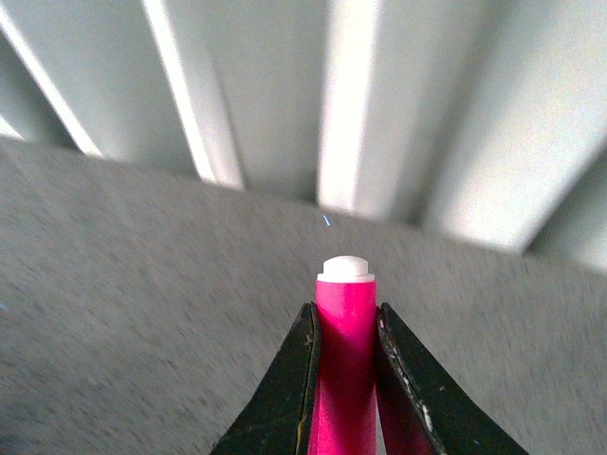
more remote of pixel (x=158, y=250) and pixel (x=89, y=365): Pixel (x=158, y=250).
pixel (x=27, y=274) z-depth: 11.5 inches.
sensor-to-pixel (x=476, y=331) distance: 10.4 inches.
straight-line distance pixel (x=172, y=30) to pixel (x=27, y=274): 8.5 inches.
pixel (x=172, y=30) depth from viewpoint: 9.1 inches.
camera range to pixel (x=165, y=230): 12.5 inches.
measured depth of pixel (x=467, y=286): 11.2 inches.
